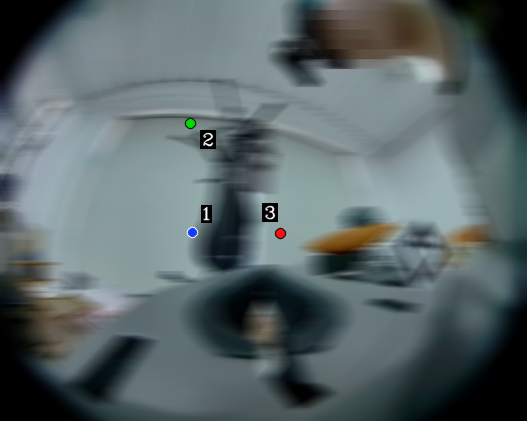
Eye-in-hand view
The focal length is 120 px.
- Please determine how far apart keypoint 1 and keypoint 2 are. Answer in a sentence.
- Keypoint 1 and keypoint 2 sit about 1.234 m from each other.
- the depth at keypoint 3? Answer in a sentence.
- Looking through the camera, keypoint 3 is about 1.026 m away.
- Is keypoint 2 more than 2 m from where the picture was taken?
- no
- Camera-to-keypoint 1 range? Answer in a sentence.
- Keypoint 1 lies at roughly 0.832 m from the camera.
